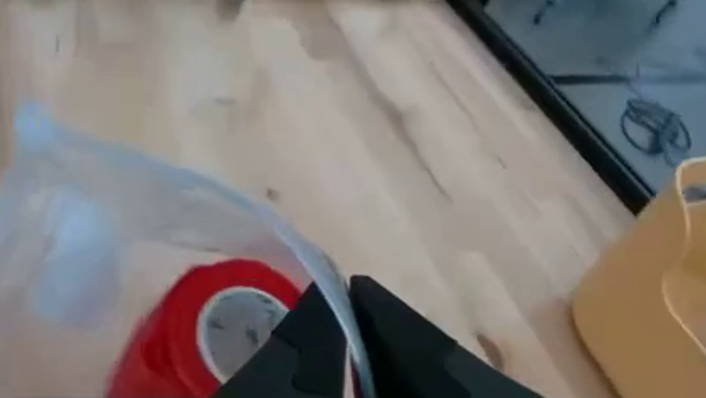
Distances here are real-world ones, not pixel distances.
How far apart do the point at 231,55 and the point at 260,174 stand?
0.132m

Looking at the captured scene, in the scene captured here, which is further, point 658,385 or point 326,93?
point 326,93

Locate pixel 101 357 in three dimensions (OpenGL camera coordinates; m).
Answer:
(-0.124, -0.078, -0.243)

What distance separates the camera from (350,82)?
18.12 inches

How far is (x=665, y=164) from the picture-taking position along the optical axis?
2.265m

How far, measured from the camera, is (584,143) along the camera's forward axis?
0.513 metres

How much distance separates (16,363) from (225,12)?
345 mm

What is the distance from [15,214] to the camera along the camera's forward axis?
0.272 m

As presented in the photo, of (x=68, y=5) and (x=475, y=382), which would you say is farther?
(x=68, y=5)

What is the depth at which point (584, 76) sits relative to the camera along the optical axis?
102.01 inches

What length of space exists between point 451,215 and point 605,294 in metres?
0.112

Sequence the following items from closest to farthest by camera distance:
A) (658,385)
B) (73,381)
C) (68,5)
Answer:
(73,381) → (658,385) → (68,5)

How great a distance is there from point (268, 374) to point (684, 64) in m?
3.572

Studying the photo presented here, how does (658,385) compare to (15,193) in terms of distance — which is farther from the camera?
(658,385)

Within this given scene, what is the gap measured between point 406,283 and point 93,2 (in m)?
0.339

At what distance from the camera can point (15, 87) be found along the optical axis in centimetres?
32.7

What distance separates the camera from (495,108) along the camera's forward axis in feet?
1.689

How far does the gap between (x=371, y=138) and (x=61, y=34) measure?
0.830 ft

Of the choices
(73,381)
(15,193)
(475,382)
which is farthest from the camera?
(15,193)

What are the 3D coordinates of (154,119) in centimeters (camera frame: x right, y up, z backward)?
(-14.1, 5.6, -35.3)

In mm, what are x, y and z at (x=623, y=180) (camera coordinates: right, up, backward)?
(244, 17, -495)

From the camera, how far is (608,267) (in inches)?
13.70

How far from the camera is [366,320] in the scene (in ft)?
0.280
